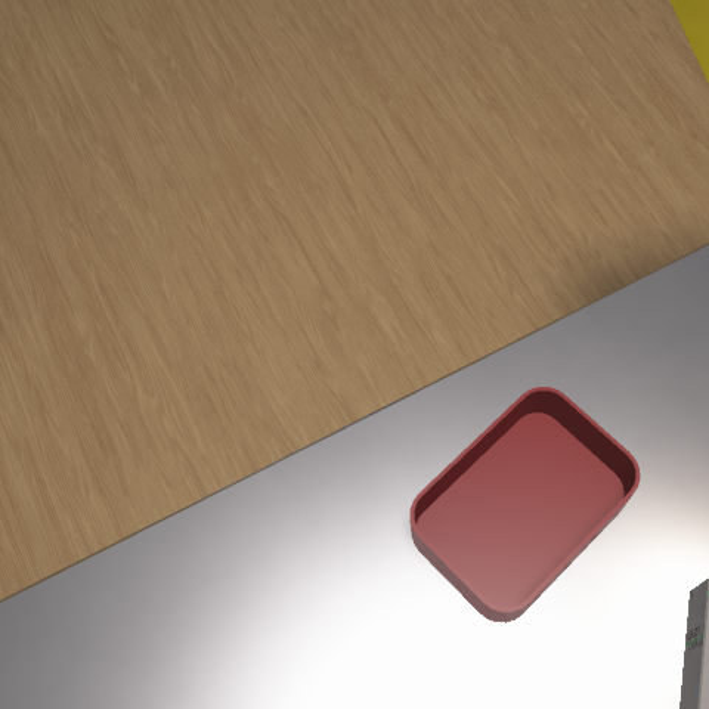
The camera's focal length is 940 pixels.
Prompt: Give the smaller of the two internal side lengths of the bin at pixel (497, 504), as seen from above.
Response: About 6.6 centimetres.

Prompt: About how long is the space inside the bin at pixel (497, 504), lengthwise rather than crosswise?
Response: About 9.6 centimetres.

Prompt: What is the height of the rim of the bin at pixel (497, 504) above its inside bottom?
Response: About 3.1 centimetres.

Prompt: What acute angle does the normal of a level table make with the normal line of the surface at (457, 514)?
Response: About 0 degrees.

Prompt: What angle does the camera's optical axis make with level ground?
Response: About 65 degrees.

